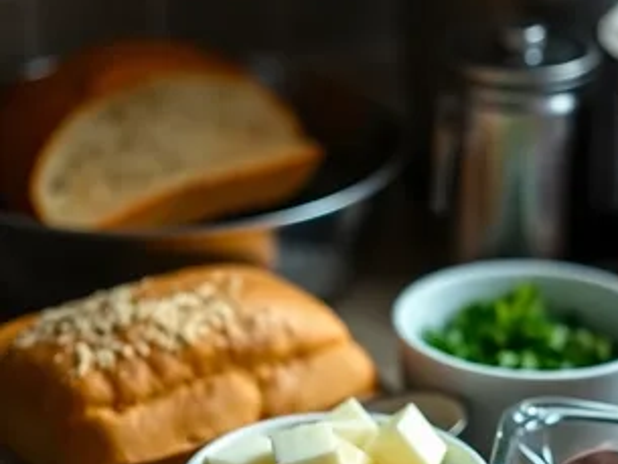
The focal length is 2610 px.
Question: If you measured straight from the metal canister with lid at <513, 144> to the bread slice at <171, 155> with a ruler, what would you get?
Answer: Close to 0.17 m.

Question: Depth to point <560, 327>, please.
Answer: Looks like 1.23 m.

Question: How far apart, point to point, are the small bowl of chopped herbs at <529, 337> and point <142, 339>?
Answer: Approximately 0.19 m.

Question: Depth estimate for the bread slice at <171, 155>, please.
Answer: 1.31 m, roughly.

